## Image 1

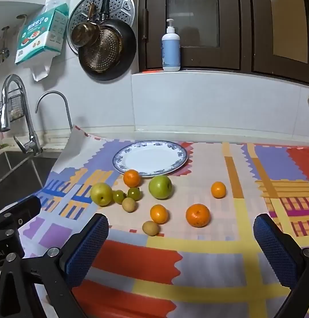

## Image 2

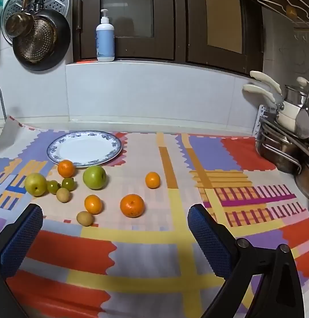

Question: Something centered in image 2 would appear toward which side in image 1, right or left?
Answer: right

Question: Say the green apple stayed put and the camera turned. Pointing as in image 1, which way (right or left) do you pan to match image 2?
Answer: right

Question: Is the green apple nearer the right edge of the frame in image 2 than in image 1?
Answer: no

